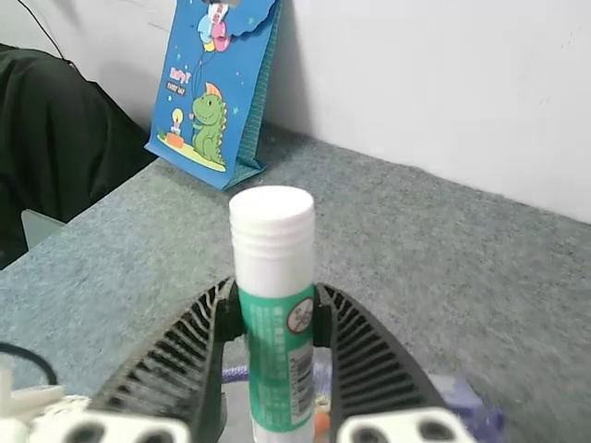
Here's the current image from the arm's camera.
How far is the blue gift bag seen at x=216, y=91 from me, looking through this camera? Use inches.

23.3

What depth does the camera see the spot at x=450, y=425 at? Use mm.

75

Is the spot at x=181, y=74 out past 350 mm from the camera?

Yes

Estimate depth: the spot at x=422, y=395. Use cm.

8.5

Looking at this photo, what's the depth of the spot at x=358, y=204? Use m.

0.524

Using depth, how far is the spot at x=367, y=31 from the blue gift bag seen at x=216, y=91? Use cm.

23.2

